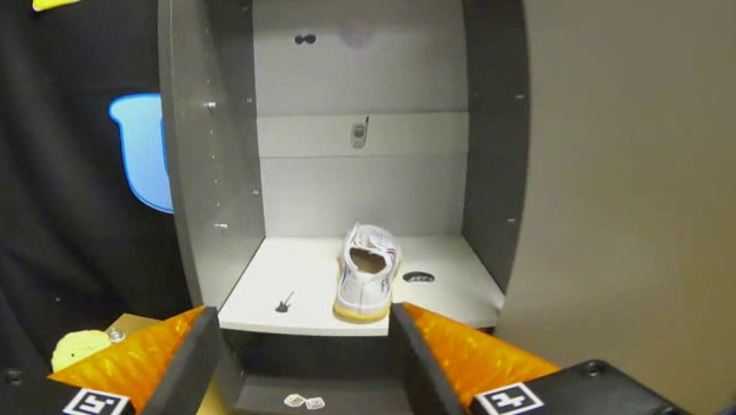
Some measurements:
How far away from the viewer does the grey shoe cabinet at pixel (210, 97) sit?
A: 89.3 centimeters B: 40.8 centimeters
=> B
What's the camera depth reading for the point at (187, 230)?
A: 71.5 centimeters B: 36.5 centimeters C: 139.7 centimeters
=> B
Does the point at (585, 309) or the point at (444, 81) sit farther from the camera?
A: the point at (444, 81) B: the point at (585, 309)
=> A
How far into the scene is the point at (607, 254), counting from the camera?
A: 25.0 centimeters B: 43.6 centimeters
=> A
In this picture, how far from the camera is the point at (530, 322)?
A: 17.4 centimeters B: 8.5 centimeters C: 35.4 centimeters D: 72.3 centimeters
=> C
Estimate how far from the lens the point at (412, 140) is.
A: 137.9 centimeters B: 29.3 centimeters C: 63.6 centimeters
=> C
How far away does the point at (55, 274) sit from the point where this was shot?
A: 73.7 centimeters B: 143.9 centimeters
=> A
